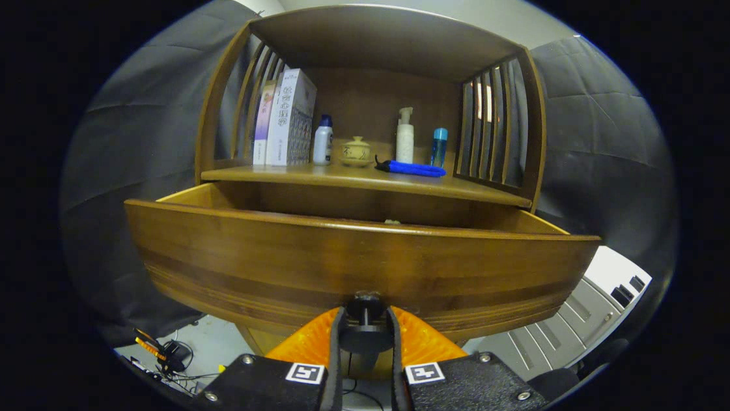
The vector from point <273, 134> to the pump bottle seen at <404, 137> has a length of 0.306 metres.
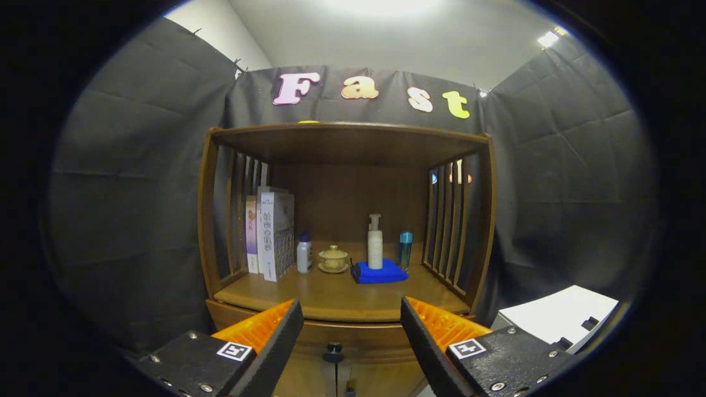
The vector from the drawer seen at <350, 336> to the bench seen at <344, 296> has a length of 0.120 metres.
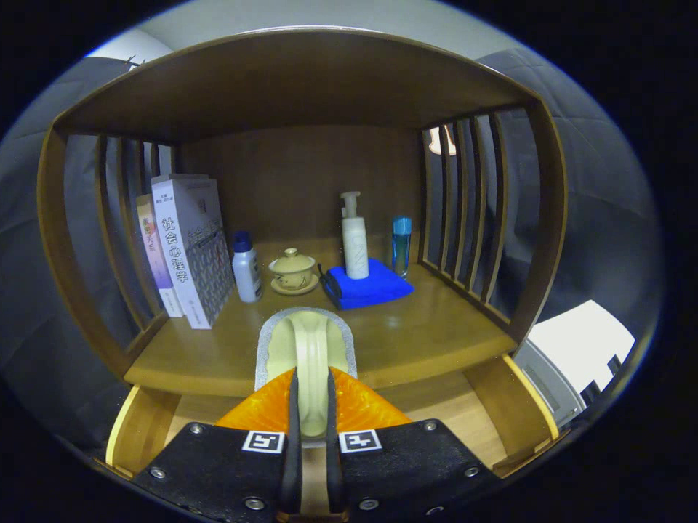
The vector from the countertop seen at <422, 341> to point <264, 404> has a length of 0.247 metres.
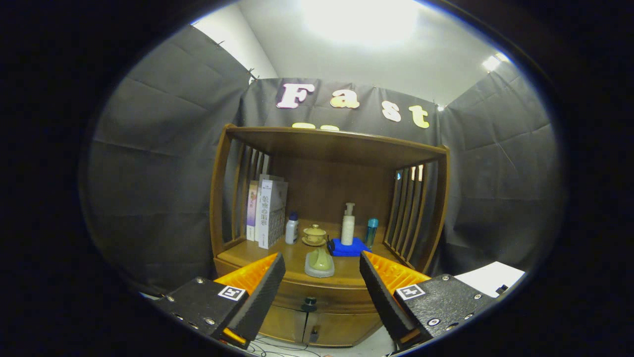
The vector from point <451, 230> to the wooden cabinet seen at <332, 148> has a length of 1.050 metres.
